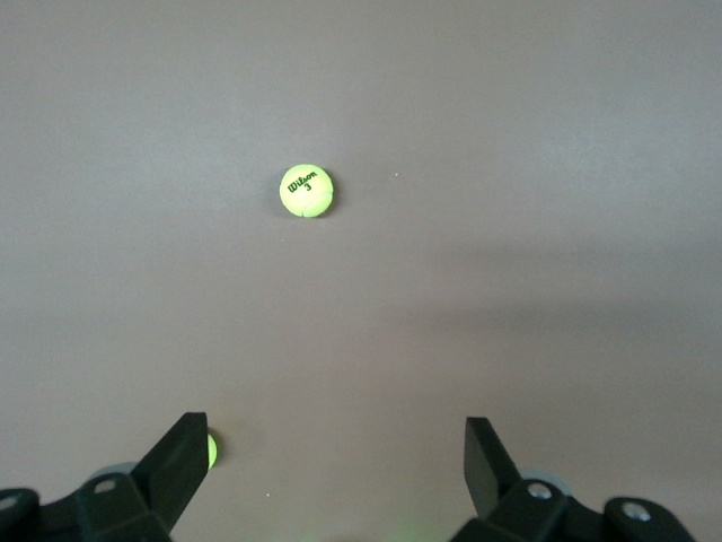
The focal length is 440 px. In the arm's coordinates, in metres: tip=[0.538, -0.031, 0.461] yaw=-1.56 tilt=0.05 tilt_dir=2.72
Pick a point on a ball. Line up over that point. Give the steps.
Ball: at (306, 192)
Going straight down, the gripper lands at: (363, 277)
Error right in the picture ≈ -0.069 m
Error up in the picture ≈ 0.118 m
Picture right, in the arm's axes = (cos(yaw), sin(yaw)) = (cos(-1.56), sin(-1.56)) = (0.011, -1.000)
Picture up, in the arm's axes = (-sin(yaw), cos(yaw)) = (1.000, 0.011)
Move = error right × picture right + error up × picture up = -0.069 × (0.011, -1.000) + 0.118 × (1.000, 0.011) = (0.117, 0.070) m
Goal = tip + move = (0.538, -0.031) + (0.117, 0.070) = (0.655, 0.039) m
Distance to move = √(0.117² + 0.070²) = 0.136 m
Already lined up (within 0.02 m)? 0.136 ≥ 0.02, so no
